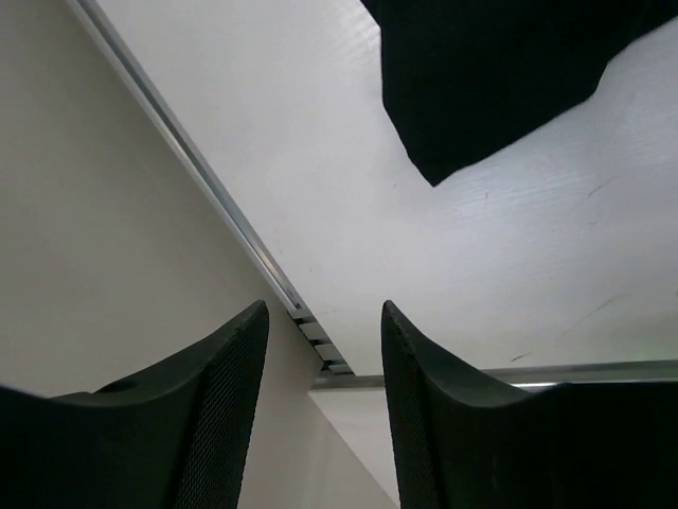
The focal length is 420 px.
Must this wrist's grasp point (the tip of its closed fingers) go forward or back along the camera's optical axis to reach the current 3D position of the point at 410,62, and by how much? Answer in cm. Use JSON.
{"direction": "forward", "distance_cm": 5.5}

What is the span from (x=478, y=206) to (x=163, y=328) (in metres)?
0.246

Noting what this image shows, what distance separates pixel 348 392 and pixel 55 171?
305 millimetres

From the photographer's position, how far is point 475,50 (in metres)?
0.193

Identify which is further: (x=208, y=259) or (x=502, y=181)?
(x=208, y=259)

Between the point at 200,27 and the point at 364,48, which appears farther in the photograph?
the point at 200,27

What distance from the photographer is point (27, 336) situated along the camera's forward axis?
0.251 meters

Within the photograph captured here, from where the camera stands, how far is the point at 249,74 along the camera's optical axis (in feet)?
0.839

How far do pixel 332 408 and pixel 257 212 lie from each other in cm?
23.1

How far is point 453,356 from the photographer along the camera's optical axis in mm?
95

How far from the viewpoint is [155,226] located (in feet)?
1.091

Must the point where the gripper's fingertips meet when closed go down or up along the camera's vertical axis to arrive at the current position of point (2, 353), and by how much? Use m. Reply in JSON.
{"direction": "down", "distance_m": 0.039}

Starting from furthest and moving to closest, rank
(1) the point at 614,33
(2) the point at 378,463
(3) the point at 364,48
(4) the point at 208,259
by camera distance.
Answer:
(2) the point at 378,463 → (4) the point at 208,259 → (3) the point at 364,48 → (1) the point at 614,33

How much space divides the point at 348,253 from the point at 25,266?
0.210 metres

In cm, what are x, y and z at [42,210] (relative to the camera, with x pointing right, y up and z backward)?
(-19.6, 3.2, -27.2)

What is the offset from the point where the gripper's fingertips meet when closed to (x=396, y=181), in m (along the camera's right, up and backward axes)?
(0.042, 0.064, -0.109)

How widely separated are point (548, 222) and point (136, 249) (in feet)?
0.940

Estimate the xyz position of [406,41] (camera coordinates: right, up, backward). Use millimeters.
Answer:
(32, 105, -200)

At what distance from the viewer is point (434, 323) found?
31.6cm

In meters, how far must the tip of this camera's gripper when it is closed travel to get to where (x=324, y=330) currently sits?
0.232

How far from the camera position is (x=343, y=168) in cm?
26.8

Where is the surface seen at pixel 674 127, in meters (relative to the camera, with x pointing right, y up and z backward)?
(0.152, 0.059, -0.186)

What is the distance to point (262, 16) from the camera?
231mm

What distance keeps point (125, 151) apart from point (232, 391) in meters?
0.294

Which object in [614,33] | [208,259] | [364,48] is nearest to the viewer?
[614,33]

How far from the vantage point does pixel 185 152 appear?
323 mm

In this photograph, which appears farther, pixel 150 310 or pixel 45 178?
pixel 150 310
